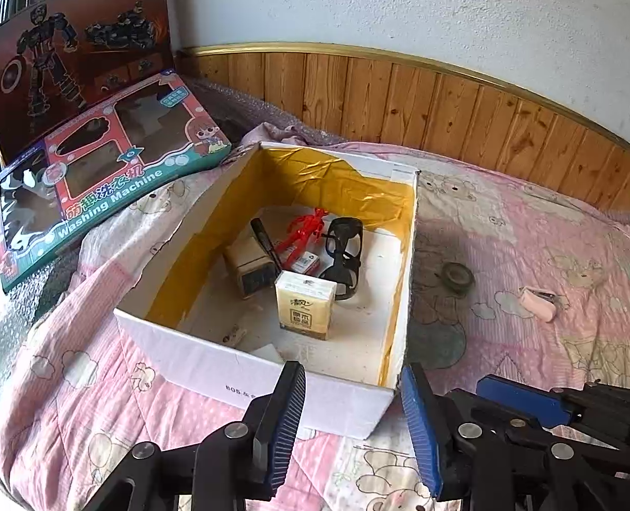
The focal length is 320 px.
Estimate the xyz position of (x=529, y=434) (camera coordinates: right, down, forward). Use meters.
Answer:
(0.062, 0.052, 0.066)

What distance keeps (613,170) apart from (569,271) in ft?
1.248

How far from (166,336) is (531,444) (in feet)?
0.740

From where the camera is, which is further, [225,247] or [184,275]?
[225,247]

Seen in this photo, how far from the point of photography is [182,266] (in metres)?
0.316

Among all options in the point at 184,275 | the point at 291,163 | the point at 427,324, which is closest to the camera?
the point at 184,275

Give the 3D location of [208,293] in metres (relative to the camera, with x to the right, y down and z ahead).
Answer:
(-0.129, 0.044, 0.366)

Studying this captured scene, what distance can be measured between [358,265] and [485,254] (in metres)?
0.213

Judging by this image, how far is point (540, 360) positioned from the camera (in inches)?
12.11

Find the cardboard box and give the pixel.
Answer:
(270, 382)

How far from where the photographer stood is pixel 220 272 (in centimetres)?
38.7

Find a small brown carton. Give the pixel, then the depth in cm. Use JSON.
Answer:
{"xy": [248, 268], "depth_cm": 35.0}

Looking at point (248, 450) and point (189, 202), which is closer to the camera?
point (248, 450)

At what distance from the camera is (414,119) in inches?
24.36

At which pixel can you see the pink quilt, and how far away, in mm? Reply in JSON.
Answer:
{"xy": [534, 227], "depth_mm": 517}

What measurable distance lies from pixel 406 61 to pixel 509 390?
0.623 meters

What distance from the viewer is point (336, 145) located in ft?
2.252

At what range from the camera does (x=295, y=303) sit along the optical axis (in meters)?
0.303

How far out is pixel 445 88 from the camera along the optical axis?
55.1 cm

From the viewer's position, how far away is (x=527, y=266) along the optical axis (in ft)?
1.412
